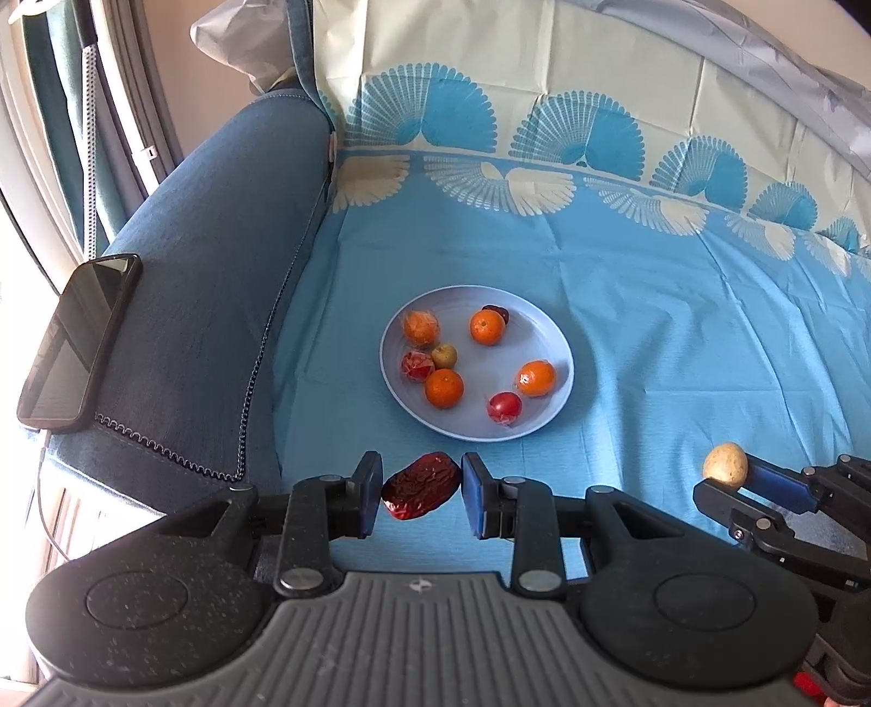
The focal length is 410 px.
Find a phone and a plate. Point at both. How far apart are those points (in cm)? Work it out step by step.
Phone: at (75, 338), depth ≈ 22.0 cm
Plate: at (550, 332), depth ≈ 43.3 cm
Difference in the image plane ≈ 40.1 cm
Depth difference = 43.3 − 22.0 = 21.3 cm
Straight-line distance = √(difference in the image plane² + depth difference²) = √(40.1² + 21.3²) = 45.4 cm
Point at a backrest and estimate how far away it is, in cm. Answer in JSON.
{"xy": [599, 81], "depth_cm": 54.1}
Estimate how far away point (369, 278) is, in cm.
49.5
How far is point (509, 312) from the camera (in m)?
0.46
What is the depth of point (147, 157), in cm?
57.9
